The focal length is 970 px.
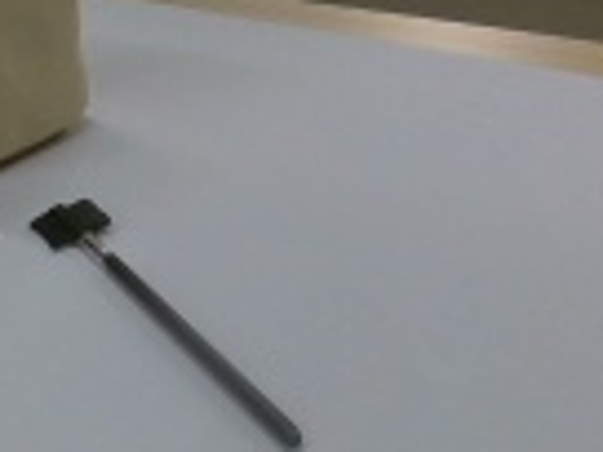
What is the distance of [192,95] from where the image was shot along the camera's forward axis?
46.8 centimetres

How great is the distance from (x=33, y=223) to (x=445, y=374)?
0.170m

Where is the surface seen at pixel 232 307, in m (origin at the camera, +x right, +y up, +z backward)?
(-0.023, -0.027, -0.310)

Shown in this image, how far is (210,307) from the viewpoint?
311mm

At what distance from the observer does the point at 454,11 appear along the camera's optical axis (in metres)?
1.636

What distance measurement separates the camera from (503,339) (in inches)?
11.51

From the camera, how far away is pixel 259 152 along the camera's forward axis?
16.14 inches

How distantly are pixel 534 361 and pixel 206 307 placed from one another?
0.334 feet

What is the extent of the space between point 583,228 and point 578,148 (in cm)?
6.5

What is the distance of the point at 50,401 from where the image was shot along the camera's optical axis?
10.70 inches

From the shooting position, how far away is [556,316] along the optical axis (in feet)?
0.991

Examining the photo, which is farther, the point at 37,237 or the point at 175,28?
the point at 175,28

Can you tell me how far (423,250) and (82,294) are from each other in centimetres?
11.7

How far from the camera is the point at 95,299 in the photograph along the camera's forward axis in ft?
1.043

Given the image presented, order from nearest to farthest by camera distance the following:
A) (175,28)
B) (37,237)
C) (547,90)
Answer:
(37,237) → (547,90) → (175,28)

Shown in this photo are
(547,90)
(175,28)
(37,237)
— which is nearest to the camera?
(37,237)

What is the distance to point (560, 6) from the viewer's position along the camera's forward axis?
1.554 metres

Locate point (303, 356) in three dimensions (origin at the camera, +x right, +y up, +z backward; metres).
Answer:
(0.000, -0.039, -0.288)

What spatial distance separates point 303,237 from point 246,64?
0.592ft

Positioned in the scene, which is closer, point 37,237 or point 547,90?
point 37,237

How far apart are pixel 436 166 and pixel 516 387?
5.42 inches

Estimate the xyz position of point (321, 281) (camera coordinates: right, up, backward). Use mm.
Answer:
(6, -19, -323)
